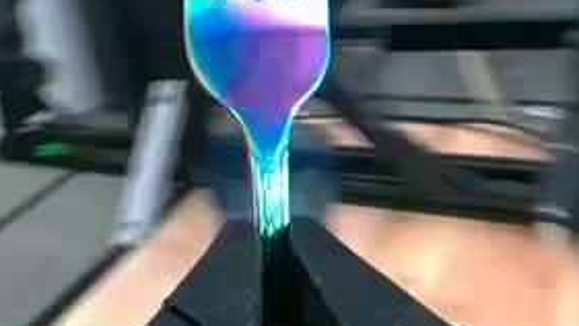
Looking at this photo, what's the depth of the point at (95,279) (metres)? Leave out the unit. 0.522
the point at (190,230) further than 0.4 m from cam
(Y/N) Y.
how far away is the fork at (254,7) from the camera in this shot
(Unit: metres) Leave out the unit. 0.104
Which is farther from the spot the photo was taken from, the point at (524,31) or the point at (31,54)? point at (524,31)
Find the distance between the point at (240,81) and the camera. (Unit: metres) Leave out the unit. 0.104
